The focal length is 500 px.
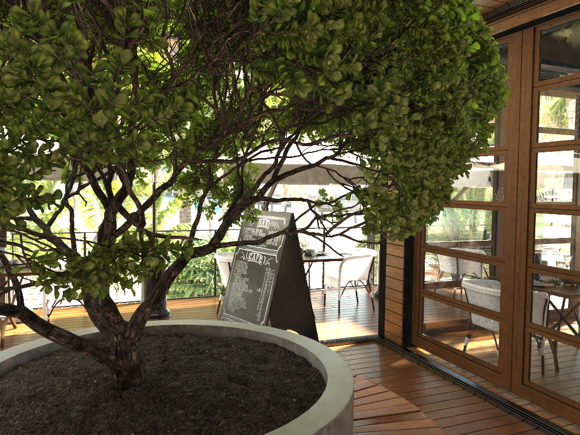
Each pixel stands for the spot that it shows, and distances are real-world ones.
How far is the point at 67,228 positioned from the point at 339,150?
360 inches

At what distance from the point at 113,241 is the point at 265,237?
3.35 feet

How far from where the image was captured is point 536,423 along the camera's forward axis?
3445mm

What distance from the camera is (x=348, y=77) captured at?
7.61 ft

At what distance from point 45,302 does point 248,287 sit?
2.21 metres

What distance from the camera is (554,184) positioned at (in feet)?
11.8

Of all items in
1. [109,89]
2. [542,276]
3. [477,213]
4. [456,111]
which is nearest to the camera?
[109,89]

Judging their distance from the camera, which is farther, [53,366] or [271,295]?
[271,295]

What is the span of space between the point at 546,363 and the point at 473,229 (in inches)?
47.6

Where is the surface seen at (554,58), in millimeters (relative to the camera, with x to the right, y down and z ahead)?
(1893, -1069, 3597)

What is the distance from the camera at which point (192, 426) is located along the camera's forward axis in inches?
65.3

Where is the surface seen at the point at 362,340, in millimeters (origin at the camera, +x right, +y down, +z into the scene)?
(757, 1392, 5263)

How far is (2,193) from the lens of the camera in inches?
31.6

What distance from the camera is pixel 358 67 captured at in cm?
87

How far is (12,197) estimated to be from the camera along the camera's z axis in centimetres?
82

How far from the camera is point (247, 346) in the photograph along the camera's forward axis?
2543 mm

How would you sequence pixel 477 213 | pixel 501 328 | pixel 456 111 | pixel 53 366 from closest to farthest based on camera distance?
pixel 456 111 < pixel 53 366 < pixel 501 328 < pixel 477 213

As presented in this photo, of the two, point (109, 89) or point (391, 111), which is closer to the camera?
point (109, 89)

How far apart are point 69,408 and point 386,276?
401 cm

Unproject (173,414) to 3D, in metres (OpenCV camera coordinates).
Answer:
(-0.40, 0.71, 1.71)

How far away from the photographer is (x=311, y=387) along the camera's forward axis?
81.7 inches

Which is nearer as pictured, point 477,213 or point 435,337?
point 477,213

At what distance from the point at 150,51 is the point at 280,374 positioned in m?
1.71
